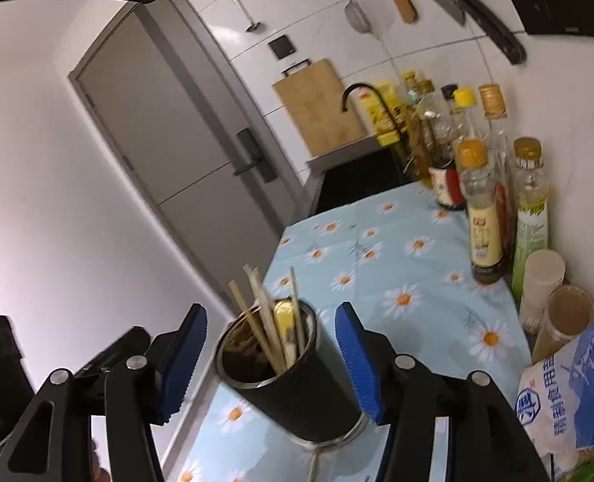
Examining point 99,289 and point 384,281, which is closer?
point 384,281

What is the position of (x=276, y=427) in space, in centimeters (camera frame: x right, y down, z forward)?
(-2.1, 24.9, 30.7)

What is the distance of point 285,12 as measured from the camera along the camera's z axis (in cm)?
82.5

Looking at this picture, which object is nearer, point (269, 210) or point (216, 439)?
point (216, 439)

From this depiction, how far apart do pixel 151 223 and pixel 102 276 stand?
50.1 cm

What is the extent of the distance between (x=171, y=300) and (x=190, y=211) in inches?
22.64

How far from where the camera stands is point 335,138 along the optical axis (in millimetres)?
1101

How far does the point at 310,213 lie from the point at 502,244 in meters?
0.60

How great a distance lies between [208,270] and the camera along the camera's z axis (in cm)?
175.6

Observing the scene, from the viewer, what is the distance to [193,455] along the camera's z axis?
299 mm

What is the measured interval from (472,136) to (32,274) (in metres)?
1.56

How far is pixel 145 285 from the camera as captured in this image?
1.43 meters

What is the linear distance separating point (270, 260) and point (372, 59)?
1.19 meters

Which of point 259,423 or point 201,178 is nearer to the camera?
point 259,423

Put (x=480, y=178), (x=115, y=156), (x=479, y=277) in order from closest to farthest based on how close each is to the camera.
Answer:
(x=480, y=178) < (x=479, y=277) < (x=115, y=156)

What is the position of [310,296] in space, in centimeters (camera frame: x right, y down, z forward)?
(2.5, 10.4, 51.6)

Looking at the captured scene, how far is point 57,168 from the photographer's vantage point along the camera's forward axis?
1029 millimetres

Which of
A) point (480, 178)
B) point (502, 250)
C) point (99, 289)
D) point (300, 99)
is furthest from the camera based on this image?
point (99, 289)

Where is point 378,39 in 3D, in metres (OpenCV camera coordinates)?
(0.341, -0.781, 0.833)

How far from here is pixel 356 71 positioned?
36.87 inches

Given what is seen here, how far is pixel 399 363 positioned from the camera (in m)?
0.08

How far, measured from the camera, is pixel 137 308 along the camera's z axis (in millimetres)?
1331

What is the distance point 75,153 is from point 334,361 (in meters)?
1.69
